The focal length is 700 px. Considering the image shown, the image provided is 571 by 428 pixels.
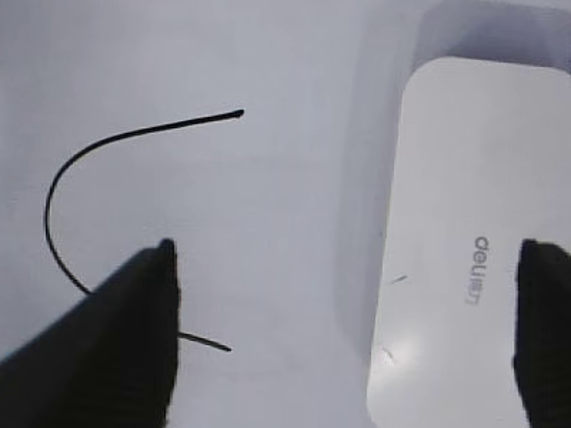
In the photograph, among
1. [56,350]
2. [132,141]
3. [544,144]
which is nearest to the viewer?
[56,350]

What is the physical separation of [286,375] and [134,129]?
110 mm

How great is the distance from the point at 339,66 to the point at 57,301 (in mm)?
141

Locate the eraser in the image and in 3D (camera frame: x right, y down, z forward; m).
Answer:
[478,256], at (0.061, 0.014, 0.221)

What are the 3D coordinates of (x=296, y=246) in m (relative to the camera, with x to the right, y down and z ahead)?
(0.004, 0.012, 0.264)

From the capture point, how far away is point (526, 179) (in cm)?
21.4

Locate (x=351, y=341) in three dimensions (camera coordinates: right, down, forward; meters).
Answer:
(0.025, 0.048, 0.270)

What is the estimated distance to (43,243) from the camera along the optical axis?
0.279 meters

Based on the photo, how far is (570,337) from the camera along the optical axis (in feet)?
0.312

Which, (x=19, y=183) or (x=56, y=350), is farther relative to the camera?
(x=19, y=183)

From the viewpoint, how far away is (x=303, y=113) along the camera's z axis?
0.251m

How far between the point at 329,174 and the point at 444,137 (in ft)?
0.174

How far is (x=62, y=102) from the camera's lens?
10.39 inches

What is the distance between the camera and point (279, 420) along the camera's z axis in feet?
0.928

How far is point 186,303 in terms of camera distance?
277 mm

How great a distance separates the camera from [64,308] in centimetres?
28.5

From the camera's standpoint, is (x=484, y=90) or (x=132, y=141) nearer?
(x=484, y=90)

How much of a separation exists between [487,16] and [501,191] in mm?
64
